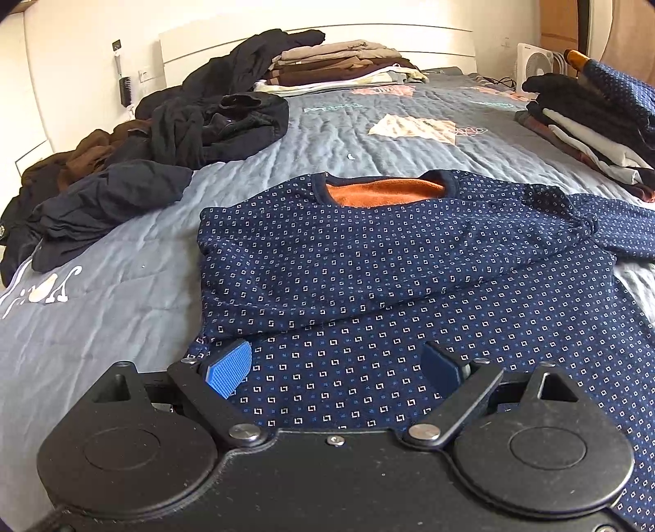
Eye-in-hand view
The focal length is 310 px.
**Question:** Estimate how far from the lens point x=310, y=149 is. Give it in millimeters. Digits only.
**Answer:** 543

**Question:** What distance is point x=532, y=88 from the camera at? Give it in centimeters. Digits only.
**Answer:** 61.1

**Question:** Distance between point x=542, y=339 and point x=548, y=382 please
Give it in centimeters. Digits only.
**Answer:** 15.8

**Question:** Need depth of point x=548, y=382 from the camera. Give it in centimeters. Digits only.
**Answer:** 7.4

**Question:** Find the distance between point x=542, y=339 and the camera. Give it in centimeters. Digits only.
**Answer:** 19.7

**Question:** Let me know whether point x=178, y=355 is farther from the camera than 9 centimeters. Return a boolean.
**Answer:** true

